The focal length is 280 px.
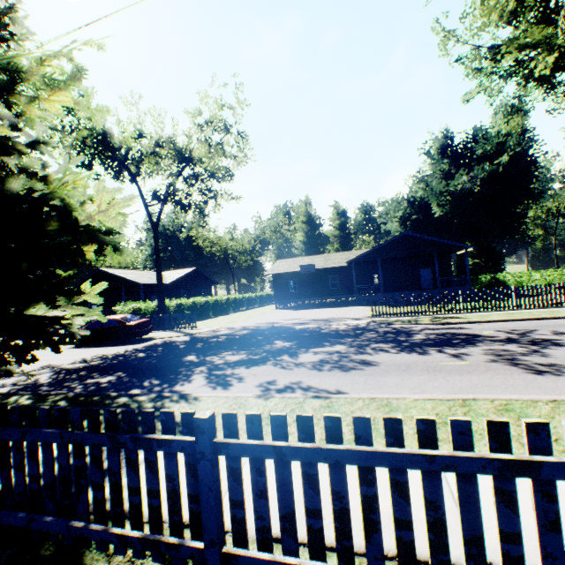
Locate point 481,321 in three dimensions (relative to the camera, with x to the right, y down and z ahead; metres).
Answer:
(8.74, 1.72, 12.40)

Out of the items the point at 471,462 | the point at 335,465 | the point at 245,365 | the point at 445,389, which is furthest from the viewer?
the point at 245,365

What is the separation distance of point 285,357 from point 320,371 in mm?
2021

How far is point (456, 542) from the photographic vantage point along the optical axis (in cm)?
221

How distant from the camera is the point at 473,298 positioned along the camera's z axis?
15.6 metres

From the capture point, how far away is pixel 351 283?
33125 millimetres

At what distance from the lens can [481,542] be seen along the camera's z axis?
66.6 inches

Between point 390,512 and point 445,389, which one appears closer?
point 390,512

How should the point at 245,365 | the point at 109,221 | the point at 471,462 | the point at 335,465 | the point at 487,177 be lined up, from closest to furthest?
the point at 471,462, the point at 335,465, the point at 109,221, the point at 245,365, the point at 487,177

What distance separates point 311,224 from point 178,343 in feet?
191

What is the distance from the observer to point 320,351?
964 cm

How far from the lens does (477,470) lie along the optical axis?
1.66 meters

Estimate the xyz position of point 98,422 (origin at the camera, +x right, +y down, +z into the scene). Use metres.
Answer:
(-1.62, 1.23, 2.49)

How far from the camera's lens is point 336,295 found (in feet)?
110

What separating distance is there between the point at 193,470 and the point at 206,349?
10.4 meters

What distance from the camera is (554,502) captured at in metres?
1.59

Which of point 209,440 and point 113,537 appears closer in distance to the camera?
point 209,440

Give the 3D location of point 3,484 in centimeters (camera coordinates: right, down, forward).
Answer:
(-276, 200, 280)

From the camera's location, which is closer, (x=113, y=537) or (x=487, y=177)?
(x=113, y=537)

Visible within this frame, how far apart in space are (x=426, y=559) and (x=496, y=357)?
6.75 meters

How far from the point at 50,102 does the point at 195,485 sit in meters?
4.20

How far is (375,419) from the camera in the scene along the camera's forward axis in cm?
429

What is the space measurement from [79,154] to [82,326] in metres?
14.2
